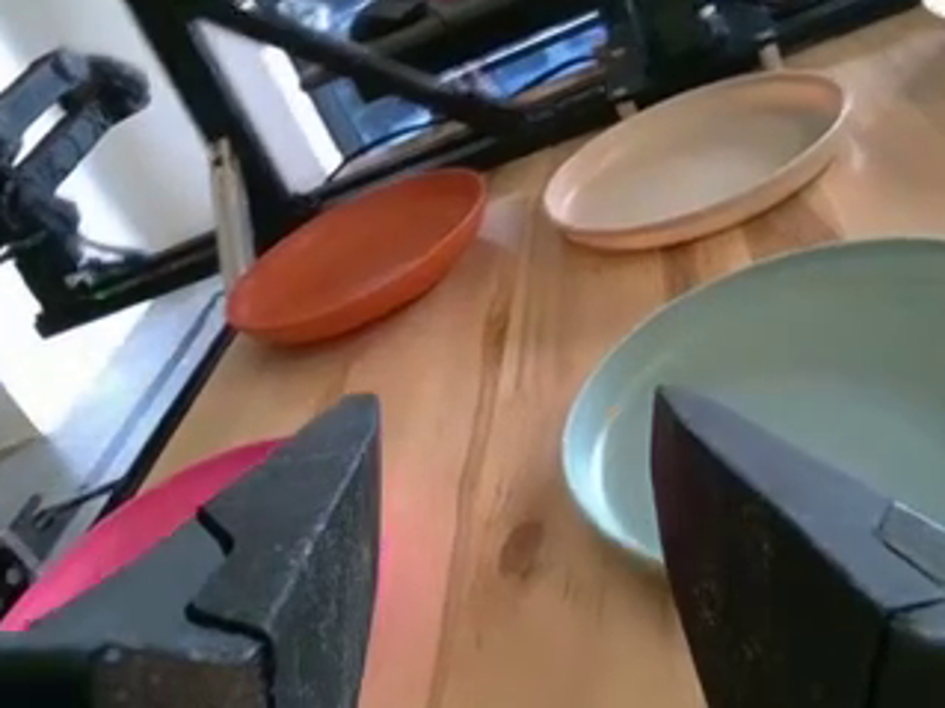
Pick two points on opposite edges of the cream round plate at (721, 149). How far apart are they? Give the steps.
Actual size: about 18.0 cm
Edge pixels: (550, 213), (845, 114)
Size in the image = sqrt((845 - 550)^2 + (213 - 114)^2) = 311 px
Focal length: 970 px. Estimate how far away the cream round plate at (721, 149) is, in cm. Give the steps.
Distance = focal length * actual size / size in the image = 970 * 18.0 / 311 = 56.1 cm
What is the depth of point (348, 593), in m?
0.08
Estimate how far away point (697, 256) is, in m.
0.50
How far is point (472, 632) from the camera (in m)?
0.34
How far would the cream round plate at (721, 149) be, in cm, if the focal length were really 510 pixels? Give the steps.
Distance = focal length * actual size / size in the image = 510 * 18.0 / 311 = 29.5 cm
